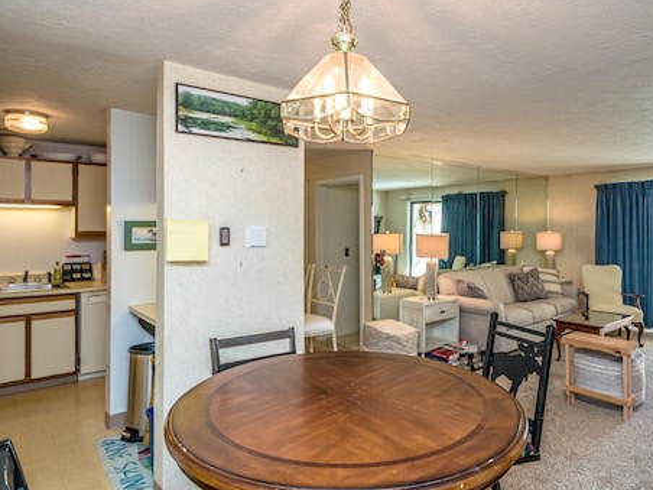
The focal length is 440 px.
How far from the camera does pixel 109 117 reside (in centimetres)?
330

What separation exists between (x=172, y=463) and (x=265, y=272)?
3.61 ft

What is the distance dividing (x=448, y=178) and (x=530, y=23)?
3.95 metres

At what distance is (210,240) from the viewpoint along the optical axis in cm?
247

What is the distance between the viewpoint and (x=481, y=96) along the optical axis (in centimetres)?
279

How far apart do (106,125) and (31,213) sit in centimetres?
153

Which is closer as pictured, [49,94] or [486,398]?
[486,398]

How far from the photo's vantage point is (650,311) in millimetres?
5727

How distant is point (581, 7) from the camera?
64.2 inches

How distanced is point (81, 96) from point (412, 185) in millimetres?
3687

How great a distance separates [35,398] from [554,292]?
5.99 metres

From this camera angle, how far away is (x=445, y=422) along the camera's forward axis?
4.33 feet

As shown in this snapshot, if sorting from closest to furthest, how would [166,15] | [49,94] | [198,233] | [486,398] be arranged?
[486,398], [166,15], [198,233], [49,94]

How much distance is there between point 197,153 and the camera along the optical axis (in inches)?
94.6

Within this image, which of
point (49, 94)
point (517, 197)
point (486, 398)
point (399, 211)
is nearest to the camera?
point (486, 398)

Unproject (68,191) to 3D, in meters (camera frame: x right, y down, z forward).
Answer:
(-2.43, -0.51, 4.33)

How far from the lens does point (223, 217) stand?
251 cm

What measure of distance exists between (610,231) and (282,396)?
6347 millimetres

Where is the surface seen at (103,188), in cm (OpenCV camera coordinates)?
(-218, -56, 447)

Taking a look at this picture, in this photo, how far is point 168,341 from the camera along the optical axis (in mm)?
2356

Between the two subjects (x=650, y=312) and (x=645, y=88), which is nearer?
(x=645, y=88)

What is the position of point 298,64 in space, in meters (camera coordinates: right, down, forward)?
(-0.14, -0.96, 2.31)
